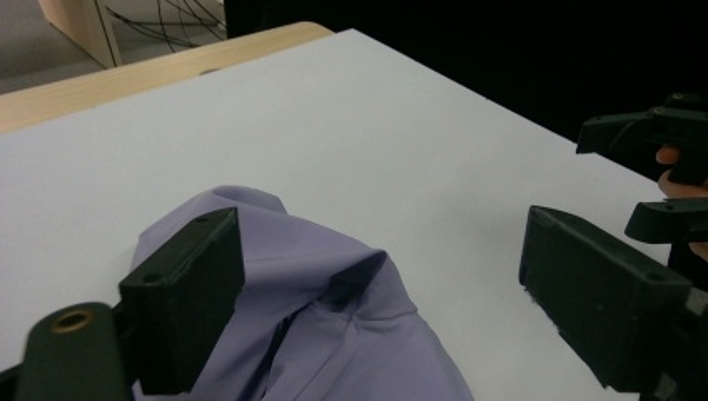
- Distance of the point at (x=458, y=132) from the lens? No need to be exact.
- 44 centimetres
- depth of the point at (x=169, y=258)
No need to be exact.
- 7 centimetres
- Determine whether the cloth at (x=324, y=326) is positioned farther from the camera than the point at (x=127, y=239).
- no
